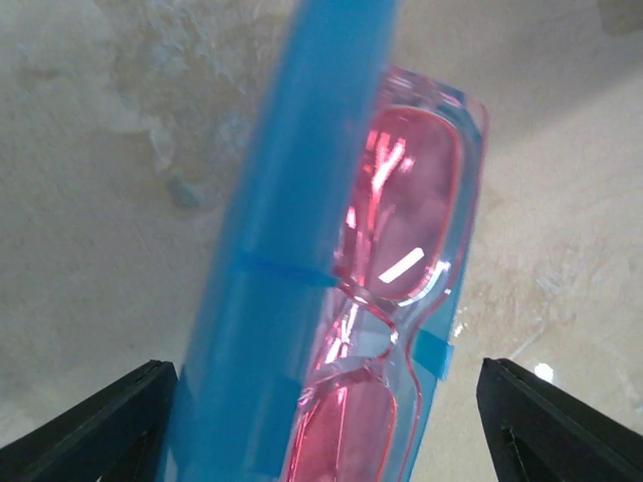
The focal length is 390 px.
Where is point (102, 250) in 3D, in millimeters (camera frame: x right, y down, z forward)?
(-62, 2, 110)

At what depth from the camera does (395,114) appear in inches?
5.26

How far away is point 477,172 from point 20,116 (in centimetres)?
15.0

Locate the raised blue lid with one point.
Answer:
(292, 201)

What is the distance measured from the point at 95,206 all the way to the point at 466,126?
0.131 m

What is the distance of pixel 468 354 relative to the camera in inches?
6.38

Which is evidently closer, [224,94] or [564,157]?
[224,94]

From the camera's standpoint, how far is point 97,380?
0.112 m

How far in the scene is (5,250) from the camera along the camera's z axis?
0.102 meters

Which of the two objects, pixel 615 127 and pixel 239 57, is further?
pixel 615 127

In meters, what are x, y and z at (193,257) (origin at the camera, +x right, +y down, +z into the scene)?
(-0.039, 0.005, 0.119)

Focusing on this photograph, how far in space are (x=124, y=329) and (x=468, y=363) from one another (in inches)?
5.14

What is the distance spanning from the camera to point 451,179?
0.488 feet

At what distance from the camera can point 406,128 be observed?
136mm

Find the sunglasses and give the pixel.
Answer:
(402, 211)

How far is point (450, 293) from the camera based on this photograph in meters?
0.154

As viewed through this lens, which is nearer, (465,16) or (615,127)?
(465,16)

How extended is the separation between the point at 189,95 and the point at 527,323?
0.164 meters

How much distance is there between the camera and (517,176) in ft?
0.537
